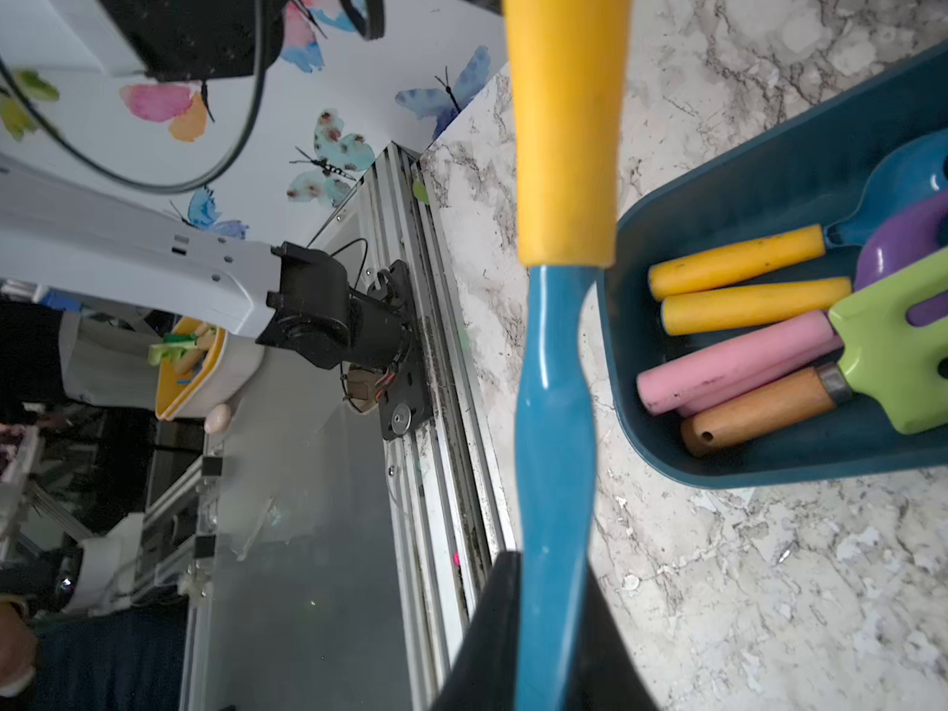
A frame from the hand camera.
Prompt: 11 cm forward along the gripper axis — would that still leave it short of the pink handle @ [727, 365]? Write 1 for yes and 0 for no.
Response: 1

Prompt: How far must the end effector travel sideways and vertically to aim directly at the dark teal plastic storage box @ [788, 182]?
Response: right by 15.4 cm; up by 5.8 cm

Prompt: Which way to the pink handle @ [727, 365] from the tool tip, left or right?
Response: right

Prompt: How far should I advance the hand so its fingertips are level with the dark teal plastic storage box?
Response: 19.9 cm

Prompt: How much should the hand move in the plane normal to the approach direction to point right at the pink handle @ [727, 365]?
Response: right by 10.7 cm; down by 2.4 cm

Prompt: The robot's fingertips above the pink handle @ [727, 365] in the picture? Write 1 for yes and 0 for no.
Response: 0

